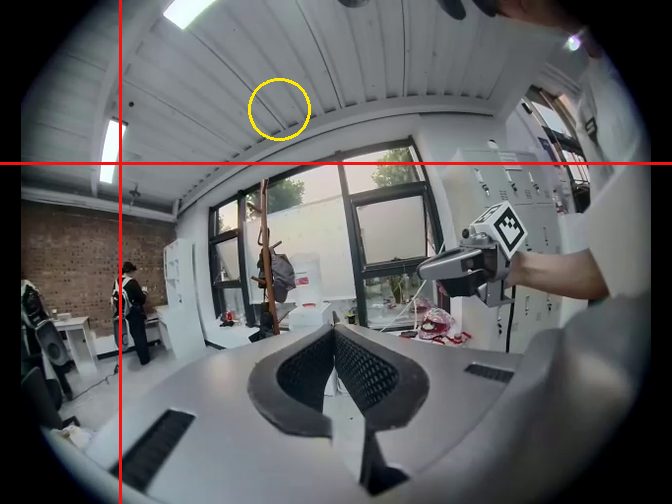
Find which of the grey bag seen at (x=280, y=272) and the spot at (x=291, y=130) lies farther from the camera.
Comparing the grey bag seen at (x=280, y=272) with the spot at (x=291, y=130), the object at greater depth is the spot at (x=291, y=130).
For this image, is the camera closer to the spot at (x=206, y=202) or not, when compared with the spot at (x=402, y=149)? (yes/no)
no
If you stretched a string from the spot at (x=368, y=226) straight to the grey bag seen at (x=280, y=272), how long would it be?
The real-world distance between the spot at (x=368, y=226) and the grey bag seen at (x=280, y=272) is approximately 1.22 meters.
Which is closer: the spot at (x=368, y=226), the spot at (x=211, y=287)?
Of the spot at (x=368, y=226) and the spot at (x=211, y=287), nearest the camera position is the spot at (x=368, y=226).
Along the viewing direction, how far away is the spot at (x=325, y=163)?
In this image, the depth of the spot at (x=325, y=163) is roughly 1.78 meters.
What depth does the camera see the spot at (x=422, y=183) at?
From the viewpoint of this photo, the spot at (x=422, y=183) is 1.41 meters away.
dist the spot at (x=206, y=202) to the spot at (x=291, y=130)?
Going straight from the spot at (x=206, y=202) to the spot at (x=291, y=130) covers 2.06 meters.
